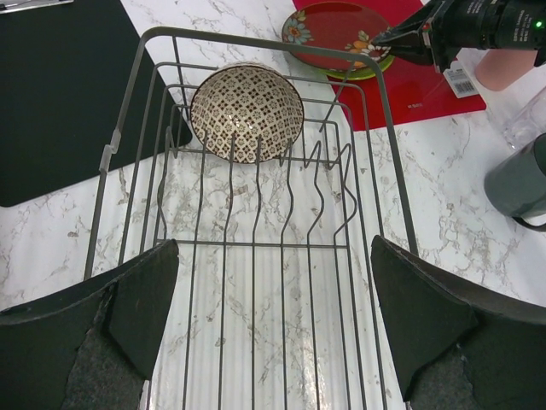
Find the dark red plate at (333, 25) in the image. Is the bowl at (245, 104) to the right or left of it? left
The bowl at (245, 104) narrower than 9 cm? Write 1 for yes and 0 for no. 0
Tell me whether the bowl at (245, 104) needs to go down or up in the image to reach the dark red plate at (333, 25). up
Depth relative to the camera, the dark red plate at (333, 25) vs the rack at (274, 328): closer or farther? farther
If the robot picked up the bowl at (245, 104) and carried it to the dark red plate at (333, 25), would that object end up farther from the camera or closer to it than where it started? farther
